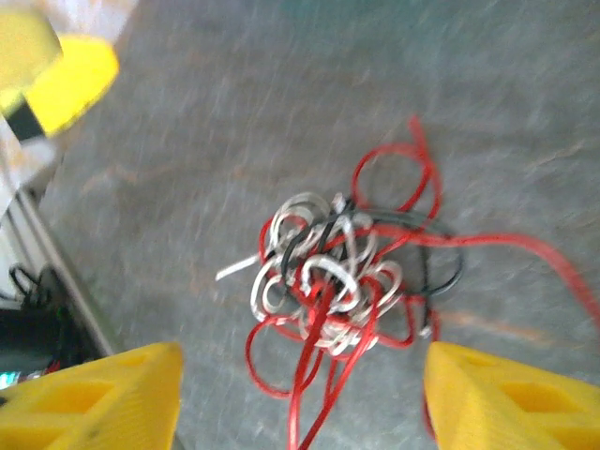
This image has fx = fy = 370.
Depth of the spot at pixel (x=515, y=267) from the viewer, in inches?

7.1 inches

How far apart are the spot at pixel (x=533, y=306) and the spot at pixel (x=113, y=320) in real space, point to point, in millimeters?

340 millimeters

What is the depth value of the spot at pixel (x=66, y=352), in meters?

0.355 meters

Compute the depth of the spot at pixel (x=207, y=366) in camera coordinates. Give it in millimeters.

268 millimeters

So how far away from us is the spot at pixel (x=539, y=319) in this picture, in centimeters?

16.9 centimeters

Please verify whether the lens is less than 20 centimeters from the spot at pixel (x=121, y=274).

no

